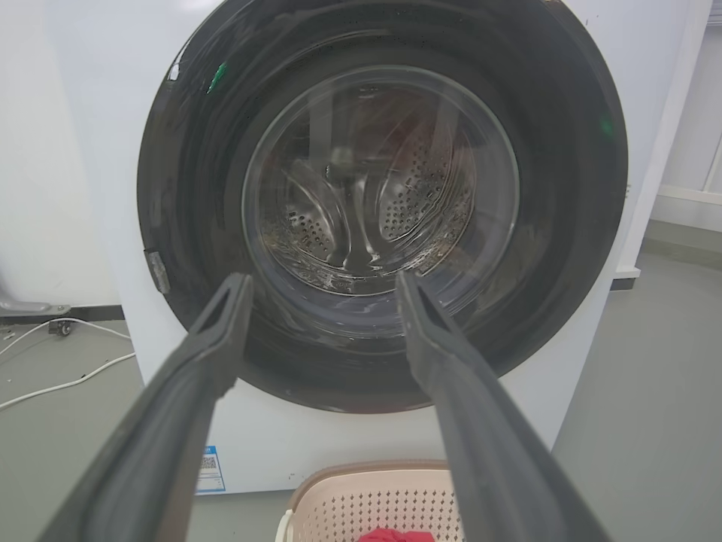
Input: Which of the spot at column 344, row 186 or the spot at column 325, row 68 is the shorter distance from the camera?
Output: spot at column 325, row 68
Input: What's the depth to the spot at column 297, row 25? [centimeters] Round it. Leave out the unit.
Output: 29
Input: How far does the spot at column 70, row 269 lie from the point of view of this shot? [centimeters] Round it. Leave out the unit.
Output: 99
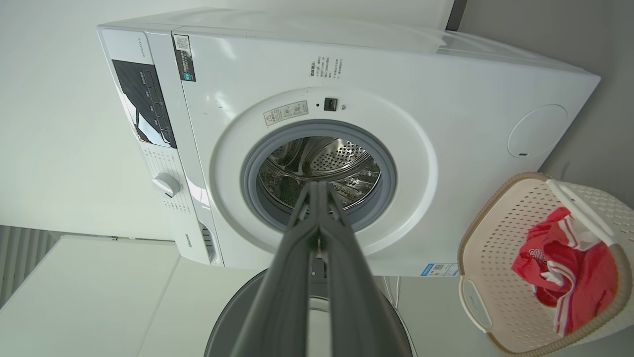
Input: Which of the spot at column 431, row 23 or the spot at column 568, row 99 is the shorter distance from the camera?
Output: spot at column 568, row 99
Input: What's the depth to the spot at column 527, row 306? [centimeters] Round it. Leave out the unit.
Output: 47
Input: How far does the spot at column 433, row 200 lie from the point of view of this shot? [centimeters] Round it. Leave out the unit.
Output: 54
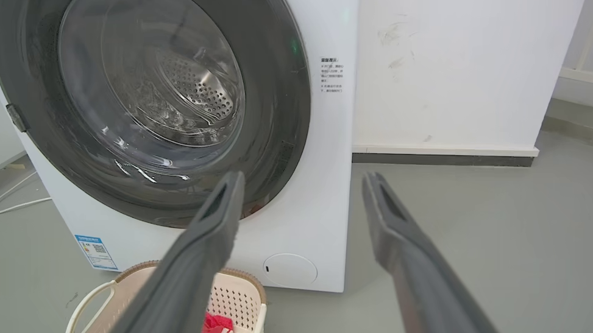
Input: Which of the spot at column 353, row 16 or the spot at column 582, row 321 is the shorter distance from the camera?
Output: spot at column 353, row 16
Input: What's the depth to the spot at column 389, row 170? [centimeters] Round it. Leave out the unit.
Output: 109
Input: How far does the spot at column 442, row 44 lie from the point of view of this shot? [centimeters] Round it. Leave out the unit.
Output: 89
